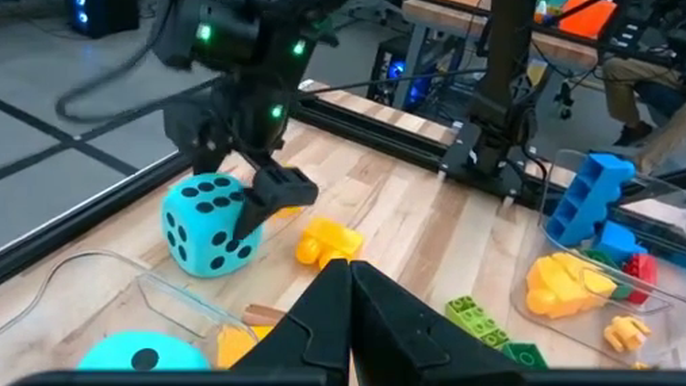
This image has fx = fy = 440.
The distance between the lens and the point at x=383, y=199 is 0.639 metres.
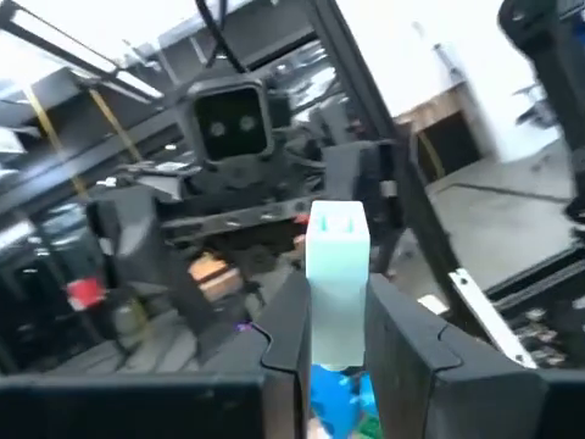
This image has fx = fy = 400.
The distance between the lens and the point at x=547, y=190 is 3.044 metres.
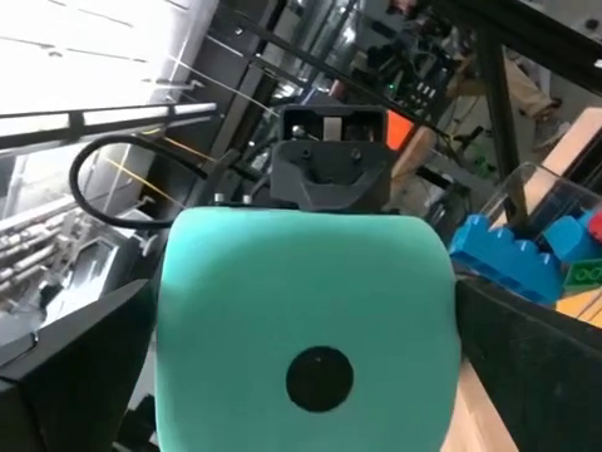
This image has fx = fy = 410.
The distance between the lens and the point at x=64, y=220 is 3.408 metres.
